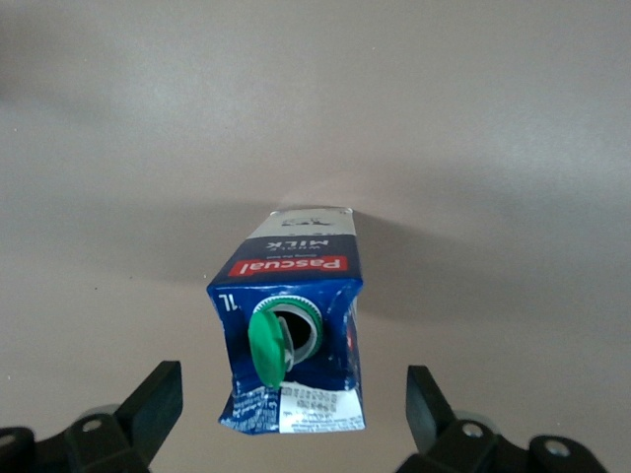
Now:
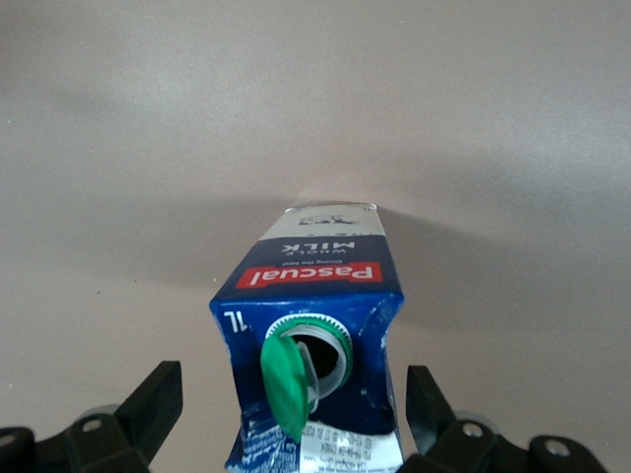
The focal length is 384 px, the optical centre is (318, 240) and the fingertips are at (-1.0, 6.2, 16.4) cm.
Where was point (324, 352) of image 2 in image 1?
[299, 327]
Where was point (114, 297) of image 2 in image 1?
[111, 292]
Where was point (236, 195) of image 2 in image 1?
[225, 199]
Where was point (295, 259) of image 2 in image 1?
[277, 254]
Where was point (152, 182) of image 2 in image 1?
[148, 187]
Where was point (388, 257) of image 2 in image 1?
[355, 252]
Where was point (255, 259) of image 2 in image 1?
[244, 254]
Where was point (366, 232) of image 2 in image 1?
[339, 232]
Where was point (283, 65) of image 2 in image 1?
[269, 83]
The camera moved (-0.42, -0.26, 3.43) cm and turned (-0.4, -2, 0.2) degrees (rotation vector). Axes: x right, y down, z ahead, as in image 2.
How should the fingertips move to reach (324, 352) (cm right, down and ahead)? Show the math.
Same point in image 1: (299, 327)
Lens distortion: small
Corrected for the turn = (299, 327) rotated by (0.4, 2, -0.2) degrees = (313, 324)
Parallax in y = 324 - 352 = -28 px
Pixels from centre = 324 - 240 = 84 px
Depth = (focal length * move down - pixels from centre * move ahead) / parallax = (384 * (-0.26) - 84 * 3.43) / (-28) = (-99.84 - 288.12) / (-28) = -387.96 / (-28) = 13.9 cm
Right of the camera = (x - centre x) * depth / focal length = (324 - 318) * 13.9 / 384 = 0.2 cm
Down from the camera = (y - centre y) * depth / focal length = (352 - 240) * 13.9 / 384 = 4.1 cm
From the fingertips = (right, down, depth) - fingertips = (0.2, 4.1, 13.9) - (-1.0, 6.2, 16.4) = (1.2, -2.1, -2.5) cm
Would the fingertips close on that exact spot? no
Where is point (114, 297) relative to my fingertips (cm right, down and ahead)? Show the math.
Same point in image 1: (111, 292)
Lens distortion: small
Corrected for the turn = (111, 292) rotated by (0.4, 2, -0.2) degrees = (128, 289)
Parallax in x = 128 - 114 = 14 px
Pixels from centre = 128 - 318 = -190 px
Depth = (focal length * move right - pixels from centre * move ahead) / parallax = (384 * (-0.42) - (-190) * 3.43) / 14 = (-161.28 - (-651.7)) / 14 = 490.42 / 14 = 35.0 cm
Right of the camera: about -18.7 cm
Down from the camera: about 5.2 cm
From the fingertips = (right, down, depth) - fingertips = (-18.7, 5.2, 35.0) - (-1.0, 6.2, 16.4) = (-17.7, -1.0, 18.6) cm
Would the fingertips close on that exact spot? no
